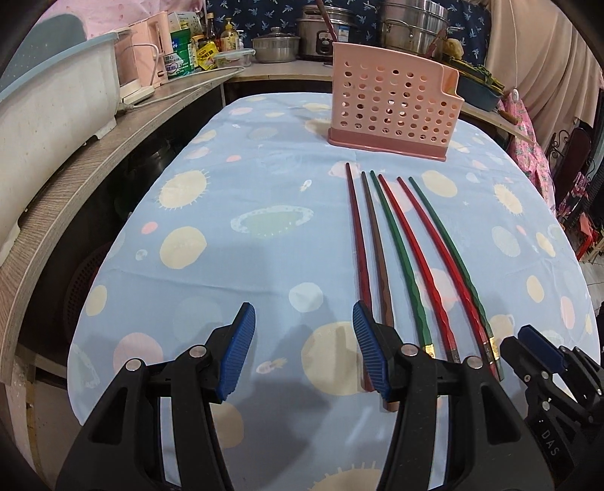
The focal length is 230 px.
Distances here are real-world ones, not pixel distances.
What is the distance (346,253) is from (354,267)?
0.014 meters

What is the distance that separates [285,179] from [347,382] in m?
0.204

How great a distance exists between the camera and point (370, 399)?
11.8cm

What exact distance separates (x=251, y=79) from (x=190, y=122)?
0.209 metres

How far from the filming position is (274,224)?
20.7cm

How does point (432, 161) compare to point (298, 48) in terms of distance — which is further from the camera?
point (298, 48)

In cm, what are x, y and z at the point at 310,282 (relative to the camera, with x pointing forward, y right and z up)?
(17.1, 0.6, -2.8)

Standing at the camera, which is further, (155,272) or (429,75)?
(429,75)

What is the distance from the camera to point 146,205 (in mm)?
227

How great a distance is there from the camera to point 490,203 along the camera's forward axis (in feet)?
0.776

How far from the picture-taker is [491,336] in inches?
5.18

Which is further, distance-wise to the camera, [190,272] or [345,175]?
[345,175]

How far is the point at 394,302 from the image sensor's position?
16.0 centimetres

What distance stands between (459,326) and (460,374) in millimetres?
108

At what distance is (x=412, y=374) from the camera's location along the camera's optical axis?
6.2cm

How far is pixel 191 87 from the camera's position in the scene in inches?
13.42

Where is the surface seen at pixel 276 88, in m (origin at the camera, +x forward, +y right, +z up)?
(0.553, -0.075, 0.448)

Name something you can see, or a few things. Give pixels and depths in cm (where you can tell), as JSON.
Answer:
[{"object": "blue patterned tablecloth", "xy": [227, 182], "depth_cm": 24.6}, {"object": "wooden counter", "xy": [113, 151]}, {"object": "pink perforated utensil holder", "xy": [392, 109], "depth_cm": 24.5}]
